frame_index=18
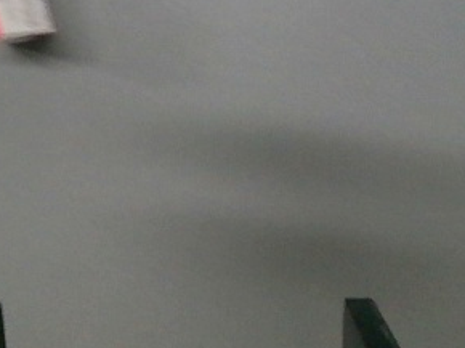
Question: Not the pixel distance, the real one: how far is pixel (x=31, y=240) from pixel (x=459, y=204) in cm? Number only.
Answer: 34.6

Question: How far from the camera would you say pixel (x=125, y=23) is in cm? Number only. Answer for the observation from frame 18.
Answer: 46.9

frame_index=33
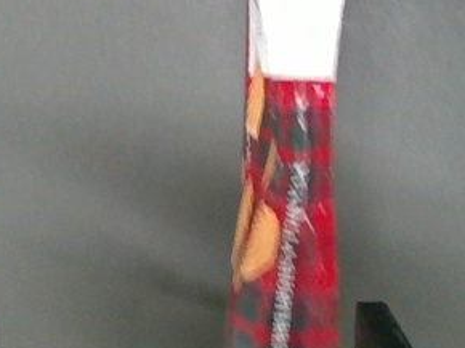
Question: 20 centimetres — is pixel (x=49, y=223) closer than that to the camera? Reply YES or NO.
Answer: NO

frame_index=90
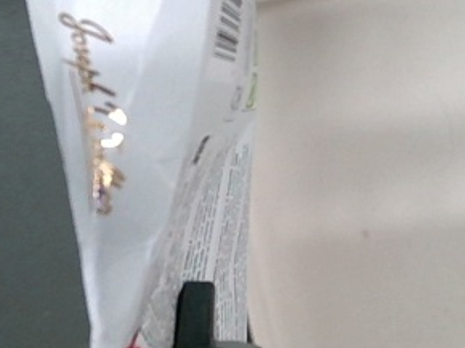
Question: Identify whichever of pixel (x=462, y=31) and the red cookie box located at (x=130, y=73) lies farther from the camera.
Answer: pixel (x=462, y=31)

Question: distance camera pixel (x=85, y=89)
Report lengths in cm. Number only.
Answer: 8.7

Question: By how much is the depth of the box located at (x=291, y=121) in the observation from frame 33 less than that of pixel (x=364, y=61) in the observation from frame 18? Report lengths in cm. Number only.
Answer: 25.8

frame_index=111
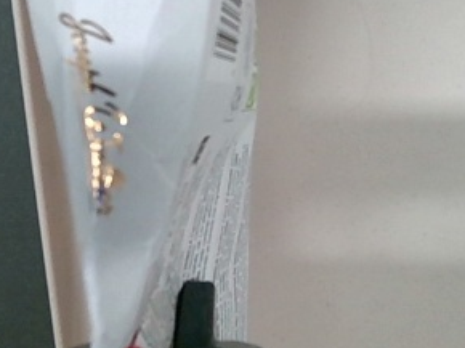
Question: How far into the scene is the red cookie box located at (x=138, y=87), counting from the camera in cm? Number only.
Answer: 8.7

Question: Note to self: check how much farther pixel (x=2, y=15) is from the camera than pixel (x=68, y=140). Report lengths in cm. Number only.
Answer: 12.8

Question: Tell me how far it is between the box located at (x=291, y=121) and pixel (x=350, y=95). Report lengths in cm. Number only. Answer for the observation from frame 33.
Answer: 11.0

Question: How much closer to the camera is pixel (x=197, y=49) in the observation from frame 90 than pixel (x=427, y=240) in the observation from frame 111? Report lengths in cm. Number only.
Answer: 14.0

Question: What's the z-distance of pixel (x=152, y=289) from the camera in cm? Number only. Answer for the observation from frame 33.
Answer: 33.0

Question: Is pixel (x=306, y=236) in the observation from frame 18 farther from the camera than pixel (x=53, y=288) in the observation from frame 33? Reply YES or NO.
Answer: YES

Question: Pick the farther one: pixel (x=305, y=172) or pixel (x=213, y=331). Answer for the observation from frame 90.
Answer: pixel (x=305, y=172)

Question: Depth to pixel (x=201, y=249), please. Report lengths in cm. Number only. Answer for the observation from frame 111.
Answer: 13.1

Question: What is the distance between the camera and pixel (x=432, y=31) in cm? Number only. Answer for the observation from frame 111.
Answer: 21.6

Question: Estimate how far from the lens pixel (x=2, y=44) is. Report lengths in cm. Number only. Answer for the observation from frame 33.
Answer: 32.2

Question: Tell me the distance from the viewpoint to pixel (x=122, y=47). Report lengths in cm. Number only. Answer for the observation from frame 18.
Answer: 47.4

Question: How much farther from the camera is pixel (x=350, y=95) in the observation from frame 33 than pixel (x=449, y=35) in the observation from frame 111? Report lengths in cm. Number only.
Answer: 8.8

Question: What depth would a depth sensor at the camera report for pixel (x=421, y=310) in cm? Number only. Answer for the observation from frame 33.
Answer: 31.5

